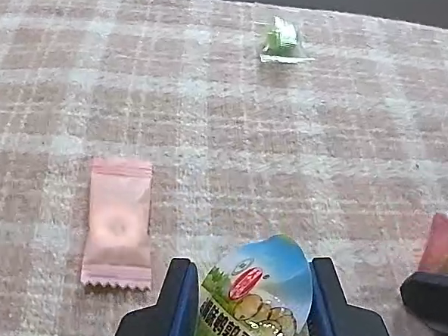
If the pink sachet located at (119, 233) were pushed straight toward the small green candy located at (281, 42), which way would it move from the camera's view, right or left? right
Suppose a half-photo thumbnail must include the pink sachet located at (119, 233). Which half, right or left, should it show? left
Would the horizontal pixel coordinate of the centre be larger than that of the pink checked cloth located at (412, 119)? no
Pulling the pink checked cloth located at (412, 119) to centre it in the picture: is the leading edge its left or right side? left
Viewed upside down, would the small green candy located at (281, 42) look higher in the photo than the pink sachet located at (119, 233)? no
